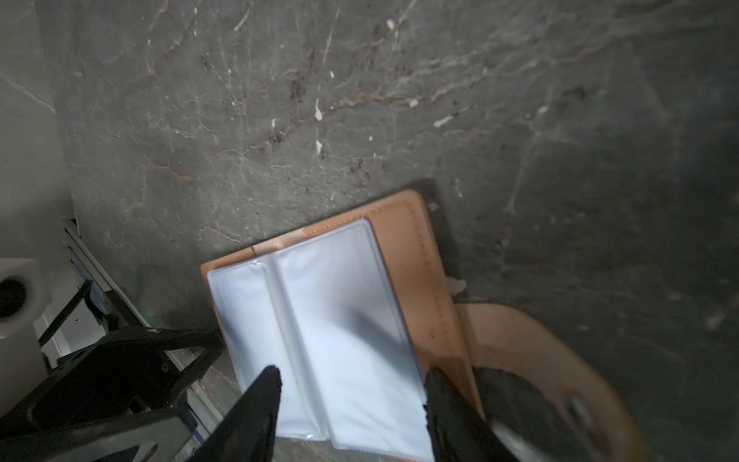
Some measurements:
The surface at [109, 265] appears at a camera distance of 34.1 cm.
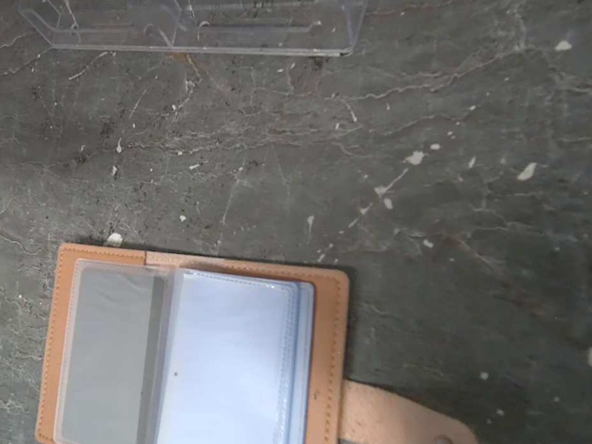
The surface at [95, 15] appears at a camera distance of 25.3 cm.
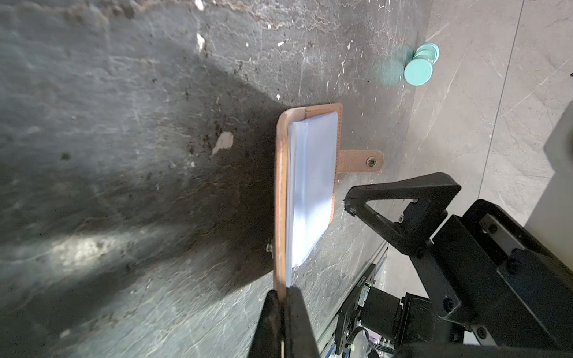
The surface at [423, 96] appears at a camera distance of 65.2 cm.
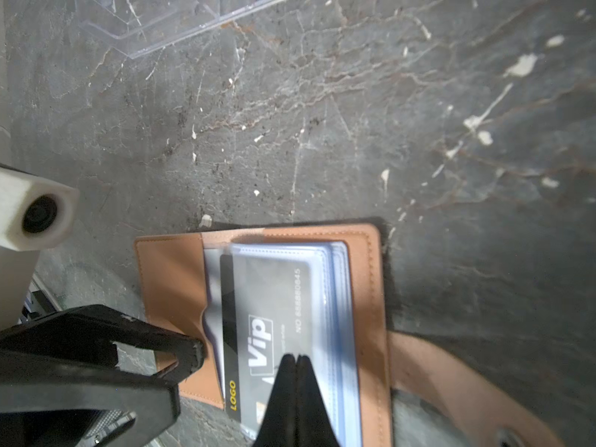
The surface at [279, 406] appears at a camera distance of 6.8 cm.
